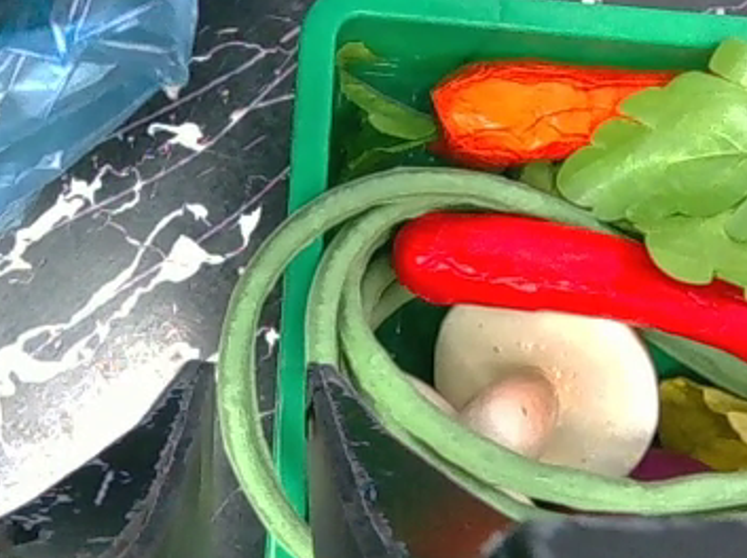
If a laser pointer held at the red chilli @ <561, 280> put its dot on the long green bean @ <248, 398>, in which direction across the image was it shining, right or left?
Left.
Suppose the picture is drawn on a screen starting at its top row. Which shows up first, the long green bean @ <248, 398> or the red chilli @ <561, 280>?
The red chilli.
To touch the red chilli @ <561, 280> and then the long green bean @ <248, 398>, should the gripper travel to the right or left?
Left.
To tap the mushroom @ <551, 383> on the edge nearest to the gripper, which edge should the gripper aim for, right or left as seen by the camera?
Left.
If the photo were flipped upside down, which of the red chilli @ <561, 280> or the mushroom @ <551, 383> would end up nearer the bottom edge?
The red chilli.
